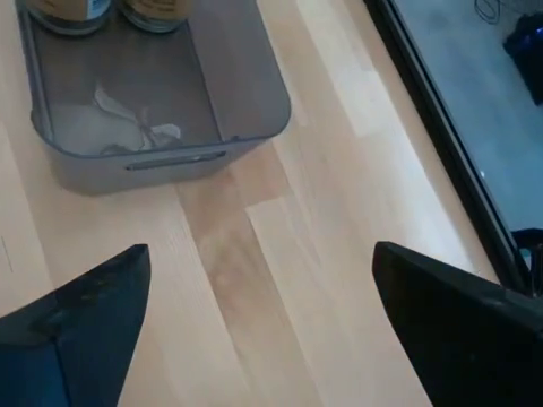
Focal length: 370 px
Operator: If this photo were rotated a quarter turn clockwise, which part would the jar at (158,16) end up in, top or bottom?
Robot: top
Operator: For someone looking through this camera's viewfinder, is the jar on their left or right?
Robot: left
